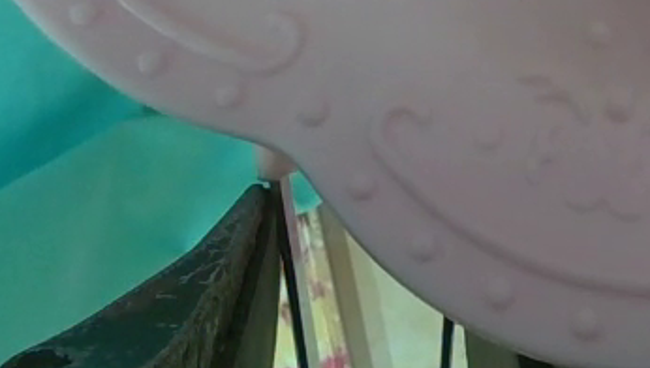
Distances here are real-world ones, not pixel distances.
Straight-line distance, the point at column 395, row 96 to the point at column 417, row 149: 6 mm.
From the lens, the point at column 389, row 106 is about 78 mm away.
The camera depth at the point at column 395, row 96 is 78 mm.
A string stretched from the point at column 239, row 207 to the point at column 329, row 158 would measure 59 mm.
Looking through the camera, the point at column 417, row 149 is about 76 mm away.
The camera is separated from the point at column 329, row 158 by 77 mm.
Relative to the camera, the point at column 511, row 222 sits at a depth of 73 mm.
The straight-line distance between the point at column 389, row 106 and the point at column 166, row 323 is 33 mm.
